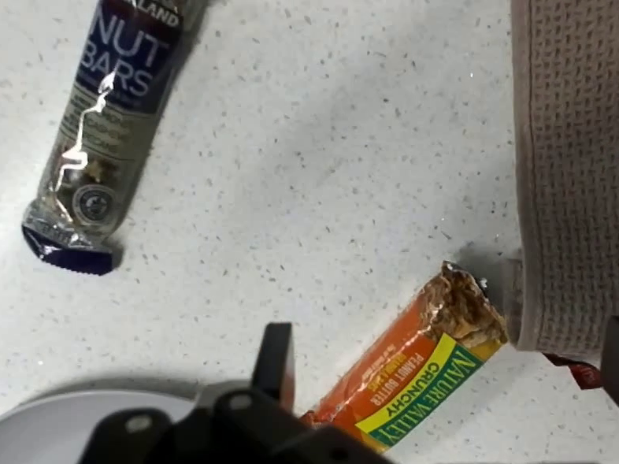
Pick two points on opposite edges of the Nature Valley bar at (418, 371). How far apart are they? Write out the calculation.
Real size ≈ 4.3 cm
Opposite edges: (379, 336), (446, 397)
Apparent size = sqrt((446 - 379)^2 + (397 - 336)^2) = 91 px
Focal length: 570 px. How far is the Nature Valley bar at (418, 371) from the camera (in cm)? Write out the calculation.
Depth = focal length * real size / apparent size = 570 * 4.3 / 91 = 26.9 cm
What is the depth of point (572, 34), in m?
0.221
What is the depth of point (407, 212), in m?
0.269
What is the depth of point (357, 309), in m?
0.289
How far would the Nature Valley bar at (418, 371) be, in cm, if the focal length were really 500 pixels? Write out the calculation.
Depth = focal length * real size / apparent size = 500 * 4.3 / 91 = 23.6 cm
